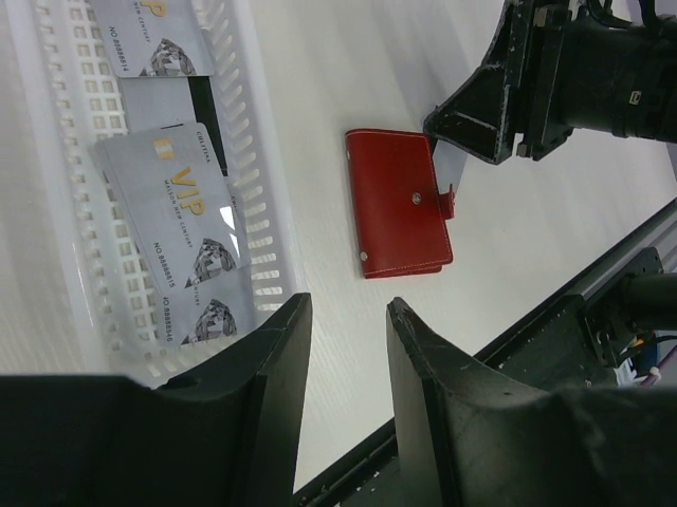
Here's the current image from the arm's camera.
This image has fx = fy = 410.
Operator: What is the 3D position of the pale VIP card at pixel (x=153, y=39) relative to the camera, given as x, y, z in cm with axes x right, y forward, z up?
Robot: [-10.5, 22.5, 11.8]
